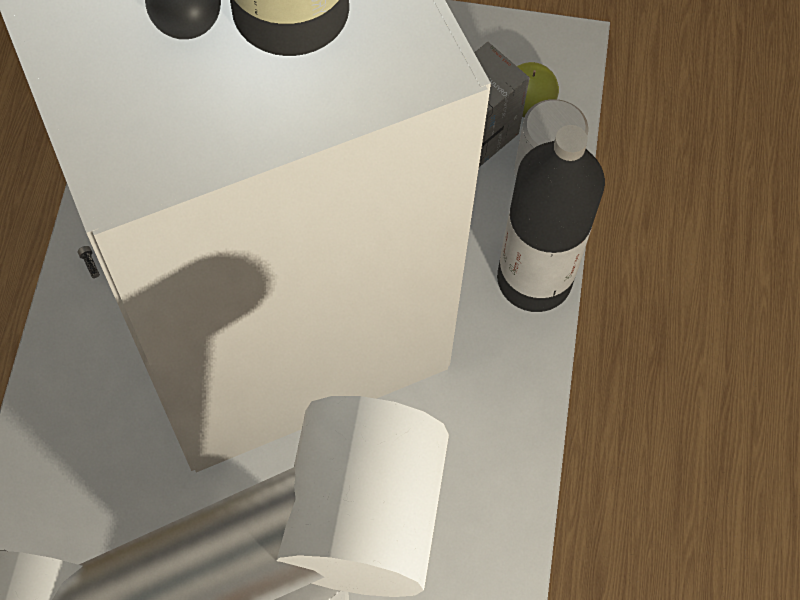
- Judging from the image, how far is the bolt at [88, 260] from the surface at [387, 346] in cm?
- Approximately 40 centimetres.
- Checking: how far is the surface at [275, 451] from my camera right now in cm?
- Approximately 144 centimetres.
- How much distance separates the camera from the bolt at [88, 260] in cm?
- Approximately 152 centimetres.
- How far back from the lens is the bottle at [549, 221] in cm?
- Approximately 131 centimetres.
- Would you say the surface at [216, 331] is behind the surface at [751, 252], depth-wise, from the camera's view? (yes/no)
- No.
- Estimate the camera's range to the surface at [387, 346]. Answer in cm.
- Approximately 134 centimetres.
- Say the depth of the surface at [108, 403]. Answer in cm.
- Approximately 146 centimetres.
- depth of the surface at [128, 290]
Answer in cm.
- Approximately 100 centimetres.
